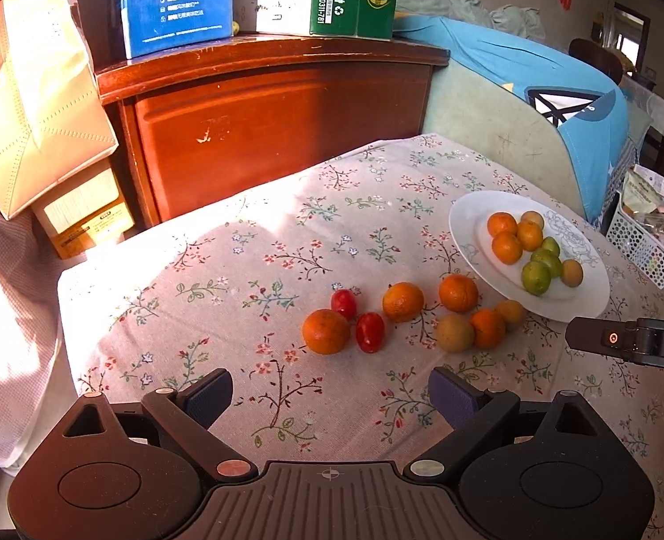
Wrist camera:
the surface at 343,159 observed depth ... 426 mm
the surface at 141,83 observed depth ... 217 mm
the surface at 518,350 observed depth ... 230 mm
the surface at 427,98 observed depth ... 500 mm
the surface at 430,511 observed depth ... 42 mm
